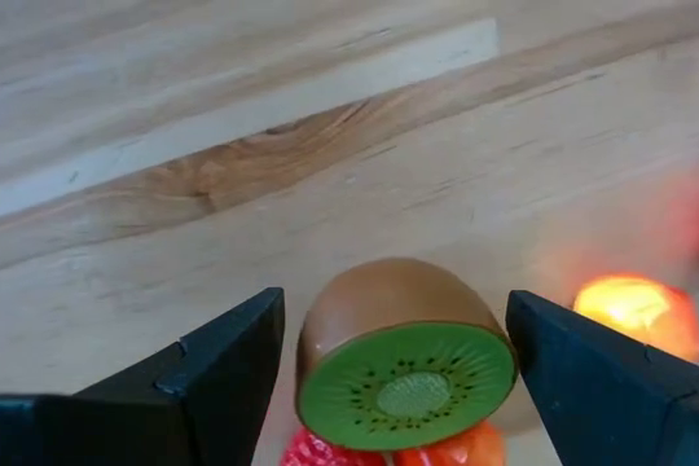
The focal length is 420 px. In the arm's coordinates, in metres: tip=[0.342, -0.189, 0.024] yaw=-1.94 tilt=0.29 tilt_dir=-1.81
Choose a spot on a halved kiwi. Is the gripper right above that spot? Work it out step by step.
Halved kiwi: pixel (409, 369)
Spot straight below the gripper: (394, 309)
Gap right in the picture ≈ -0.005 m (as if seen from straight overhead; perspective puts the point's pixel right of the landing spot)
Gap up in the picture ≈ -0.001 m
Picture right, in the arm's axes = (cos(yaw), sin(yaw)) = (cos(-1.94), sin(-1.94)) = (-0.361, -0.933)
Picture up, in the arm's axes = (-sin(yaw), cos(yaw)) = (0.933, -0.361)
Move = gap right × picture right + gap up × picture up = -0.005 × (-0.361, -0.933) + (-0.001) × (0.933, -0.361) = (0.001, 0.005) m
Target = tip + move = (0.342, -0.189) + (0.001, 0.005) = (0.343, -0.184) m
Length of the move = √(0.001² + 0.005²) = 0.005 m
Lined up (within 0.02 m)? 0.005 < 0.02, so yes
